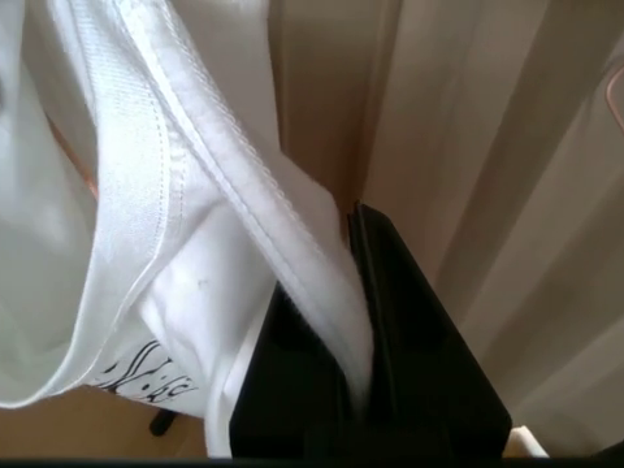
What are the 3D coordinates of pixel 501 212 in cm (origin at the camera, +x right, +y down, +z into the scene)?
(29.2, -3.3, 63.9)

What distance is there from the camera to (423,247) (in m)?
0.81

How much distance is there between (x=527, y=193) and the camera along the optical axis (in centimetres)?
59.1

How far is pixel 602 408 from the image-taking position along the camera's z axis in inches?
32.77

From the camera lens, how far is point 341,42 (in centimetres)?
59.9

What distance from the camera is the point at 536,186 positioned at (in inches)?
22.62

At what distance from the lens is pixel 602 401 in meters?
0.82

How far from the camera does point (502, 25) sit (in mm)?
466

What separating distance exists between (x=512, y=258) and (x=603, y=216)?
0.16 metres

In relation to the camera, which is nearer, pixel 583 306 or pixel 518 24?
pixel 518 24

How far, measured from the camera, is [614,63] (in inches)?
16.69

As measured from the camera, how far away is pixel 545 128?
0.51 m

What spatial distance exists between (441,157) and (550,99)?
0.18m

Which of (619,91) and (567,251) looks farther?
(567,251)

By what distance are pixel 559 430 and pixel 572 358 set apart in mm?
344

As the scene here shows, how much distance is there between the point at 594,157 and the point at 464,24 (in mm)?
231

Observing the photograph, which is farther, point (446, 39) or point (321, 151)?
point (321, 151)

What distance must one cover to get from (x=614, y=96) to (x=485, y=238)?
0.966ft

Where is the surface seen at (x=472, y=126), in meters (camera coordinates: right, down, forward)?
(0.224, -0.149, 0.578)

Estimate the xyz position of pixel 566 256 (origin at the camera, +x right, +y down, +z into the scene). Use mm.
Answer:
(395, 35, 641)

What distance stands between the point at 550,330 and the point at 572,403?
25.7cm
